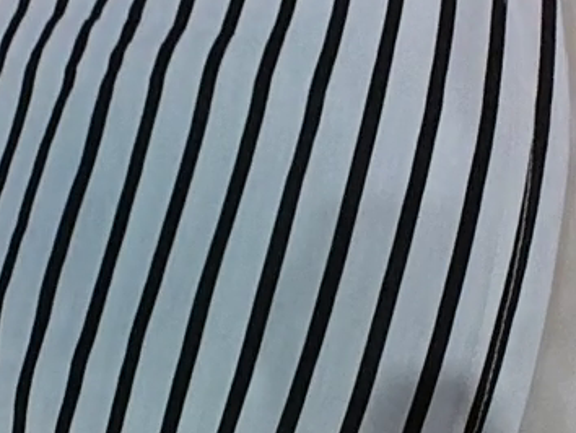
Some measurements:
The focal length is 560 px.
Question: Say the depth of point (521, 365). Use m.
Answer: 0.157 m from the camera.

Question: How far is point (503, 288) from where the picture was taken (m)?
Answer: Roughly 0.162 m.

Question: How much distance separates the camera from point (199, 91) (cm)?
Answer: Its depth is about 19.0 cm.

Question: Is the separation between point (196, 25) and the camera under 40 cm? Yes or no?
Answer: Yes

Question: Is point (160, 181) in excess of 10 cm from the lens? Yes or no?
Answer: Yes

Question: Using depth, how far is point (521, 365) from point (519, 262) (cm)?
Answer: They're about 3.1 cm apart.

